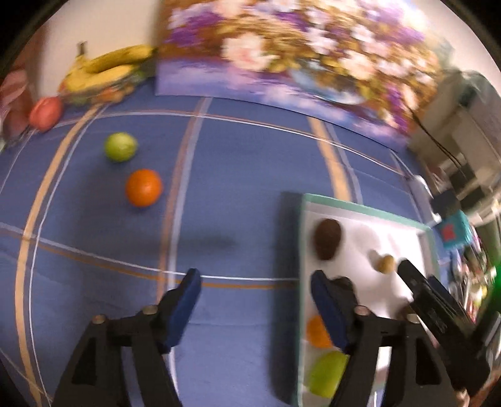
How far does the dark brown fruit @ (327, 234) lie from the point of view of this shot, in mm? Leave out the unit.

181

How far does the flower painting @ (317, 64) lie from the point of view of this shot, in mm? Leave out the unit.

236

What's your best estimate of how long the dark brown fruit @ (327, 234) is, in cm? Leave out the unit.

4.3

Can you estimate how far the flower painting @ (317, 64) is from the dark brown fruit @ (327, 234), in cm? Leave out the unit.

28.9

